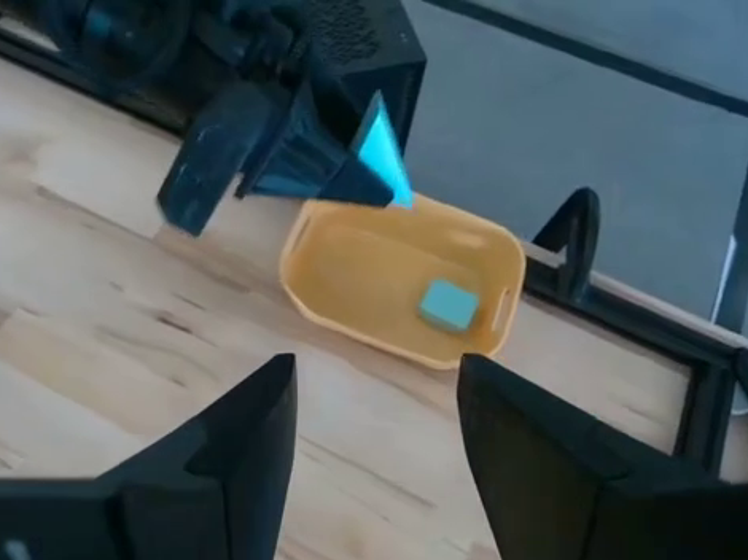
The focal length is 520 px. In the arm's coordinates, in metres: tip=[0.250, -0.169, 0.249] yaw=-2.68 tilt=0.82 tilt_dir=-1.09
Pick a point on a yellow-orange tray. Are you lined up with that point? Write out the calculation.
Yellow-orange tray: pixel (403, 283)
Going straight down, the gripper lands at: (353, 490)
Error right in the picture ≈ 0.040 m
Error up in the picture ≈ 0.149 m
Picture right, in the arm's axes = (cos(yaw), sin(yaw)) = (cos(-2.68), sin(-2.68)) = (-0.895, -0.445)
Picture up, in the arm's axes = (-sin(yaw), cos(yaw)) = (0.445, -0.895)
Move = error right * picture right + error up * picture up = 0.040 * (-0.895, -0.445) + 0.149 * (0.445, -0.895) = (0.031, -0.151) m
New position = tip + move = (0.250, -0.169) + (0.031, -0.151) = (0.281, -0.320) m
Distance to move = sqrt(0.031^2 + (-0.151)^2) = 0.154 m
Lined up (within 0.02 m)? 0.154 >= 0.02, so no
